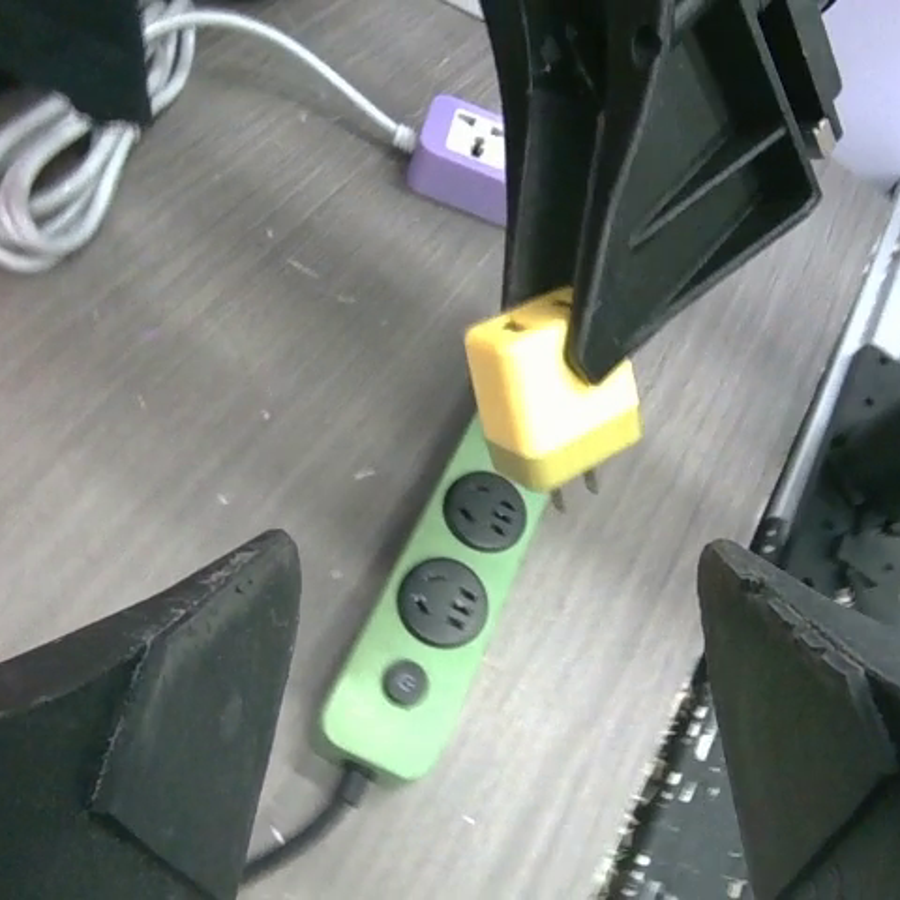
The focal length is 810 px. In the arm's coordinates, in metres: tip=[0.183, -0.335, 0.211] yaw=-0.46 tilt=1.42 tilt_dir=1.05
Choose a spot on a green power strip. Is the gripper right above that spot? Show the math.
Green power strip: pixel (390, 713)
Going straight down, the gripper lands at: (349, 734)
Error right in the image ≈ 0.014 m
Error up in the image ≈ 0.009 m
Image right, in the arm's axes = (cos(yaw), sin(yaw)) = (cos(-0.46), sin(-0.46)) = (0.896, -0.444)
Image up, in the arm's axes = (-sin(yaw), cos(yaw)) = (0.444, 0.896)
Move = error right × image right + error up × image up = 0.014 × (0.896, -0.444) + 0.009 × (0.444, 0.896) = (0.017, 0.002) m
New position = tip + move = (0.183, -0.335) + (0.017, 0.002) = (0.200, -0.333) m
Distance to move = √(0.017² + 0.002²) = 0.017 m
Lined up (within 0.02 m)? 0.017 < 0.02, so yes
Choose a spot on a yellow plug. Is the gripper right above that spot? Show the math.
Yellow plug: pixel (561, 422)
Going straight down, the gripper lands at: (349, 734)
Error right in the image ≈ 0.030 m
Error up in the image ≈ 0.057 m
Image right, in the arm's axes = (cos(yaw), sin(yaw)) = (cos(-0.46), sin(-0.46)) = (0.896, -0.444)
Image up, in the arm's axes = (-sin(yaw), cos(yaw)) = (0.444, 0.896)
Move = error right × image right + error up × image up = 0.030 × (0.896, -0.444) + 0.057 × (0.444, 0.896) = (0.052, 0.038) m
New position = tip + move = (0.183, -0.335) + (0.052, 0.038) = (0.235, -0.297) m
Distance to move = √(0.052² + 0.038²) = 0.064 m
Lined up (within 0.02 m)? 0.064 ≥ 0.02, so no
